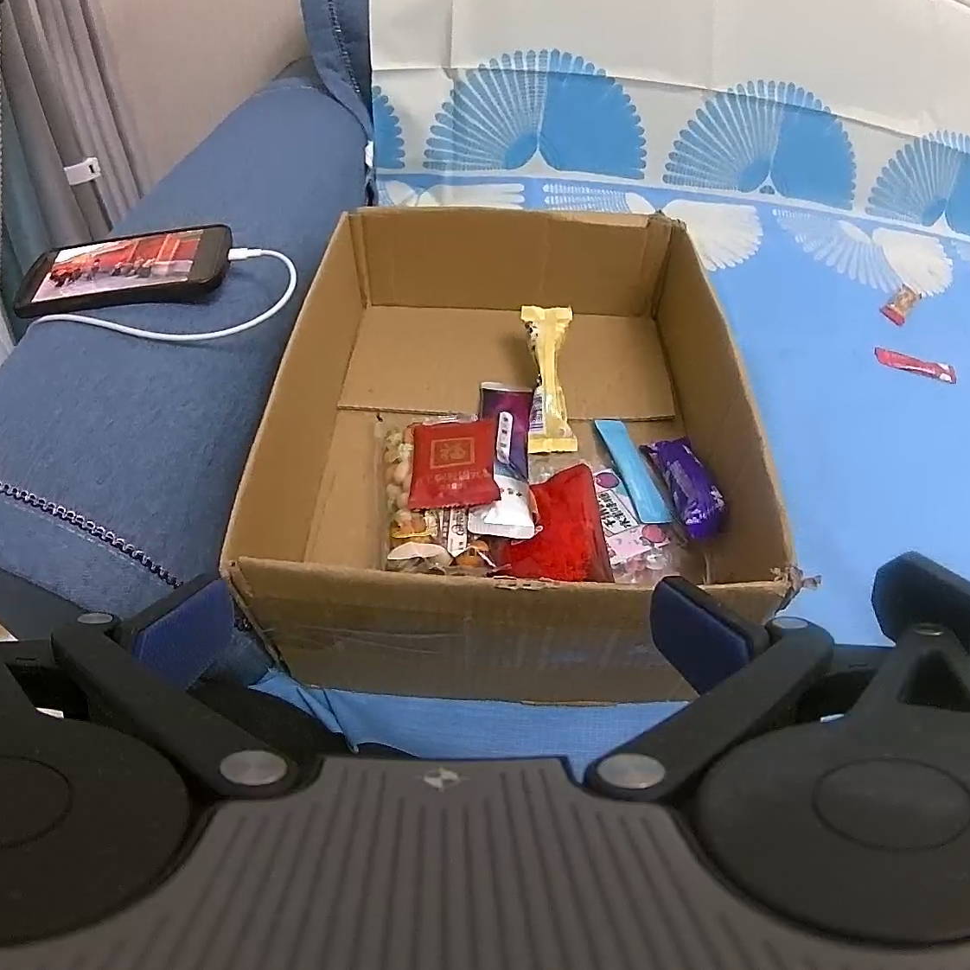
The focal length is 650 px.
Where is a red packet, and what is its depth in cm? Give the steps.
Position in the image: (451, 469)
Endpoints: (412, 467), (493, 461)
Span in pixels = sqrt((493 - 412)^2 + (467 - 461)^2) = 81 px
Physical span: about 5.1 cm
Depth = focal length * physical span / span in pixels = 650 * 5.1 / 81 = 40.9 cm
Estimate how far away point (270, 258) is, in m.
0.434
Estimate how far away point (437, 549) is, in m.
0.372
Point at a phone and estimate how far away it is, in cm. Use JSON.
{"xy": [177, 262], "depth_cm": 39.5}
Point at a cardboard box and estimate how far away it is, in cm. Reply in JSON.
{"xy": [412, 305], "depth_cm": 56.8}
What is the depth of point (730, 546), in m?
0.345
